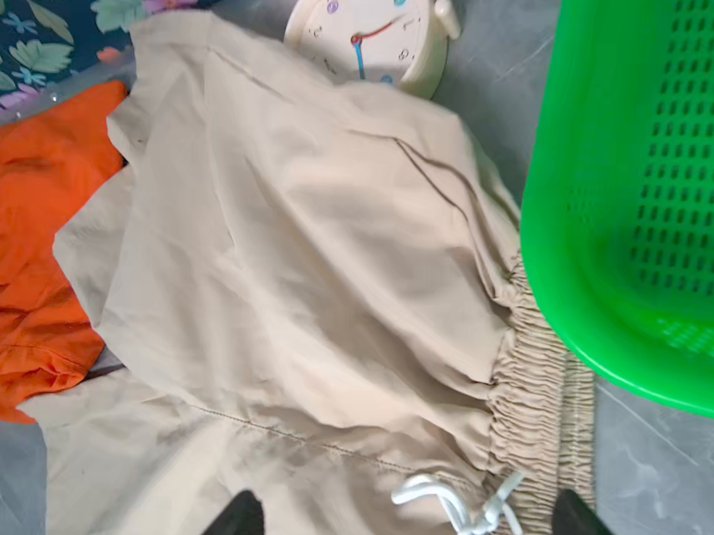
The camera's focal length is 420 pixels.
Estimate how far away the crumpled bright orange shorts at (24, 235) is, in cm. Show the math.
Physical size: about 32.6 cm
Opposite edges: (5, 421), (37, 114)
Size in the image = sqrt((37 - 5)^2 + (421 - 114)^2) = 309 px
Depth = focal length * physical size / size in the image = 420 * 32.6 / 309 = 44.3 cm
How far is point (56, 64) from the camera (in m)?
0.526
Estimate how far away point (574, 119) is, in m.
0.184
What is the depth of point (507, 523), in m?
0.254
